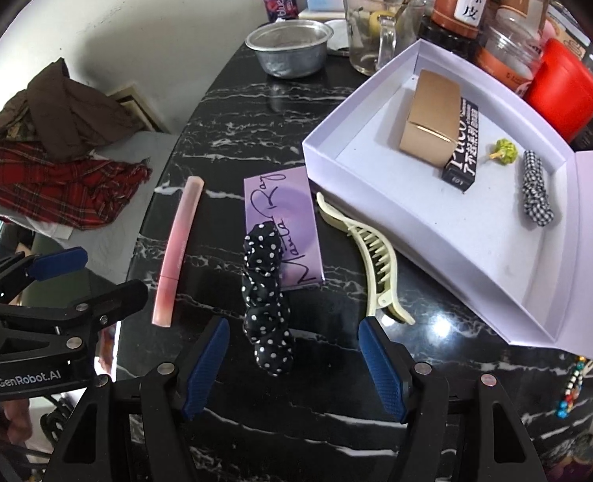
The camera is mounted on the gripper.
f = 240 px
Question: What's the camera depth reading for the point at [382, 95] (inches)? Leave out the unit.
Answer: 7.4

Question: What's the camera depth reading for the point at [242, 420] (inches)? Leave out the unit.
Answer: 5.7

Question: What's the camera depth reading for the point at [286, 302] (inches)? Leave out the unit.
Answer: 6.1

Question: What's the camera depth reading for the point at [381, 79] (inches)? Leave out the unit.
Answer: 6.6

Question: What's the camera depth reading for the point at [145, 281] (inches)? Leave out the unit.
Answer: 7.5

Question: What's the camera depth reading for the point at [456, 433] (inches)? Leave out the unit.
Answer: 4.6

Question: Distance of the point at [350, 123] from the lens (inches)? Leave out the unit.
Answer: 6.9

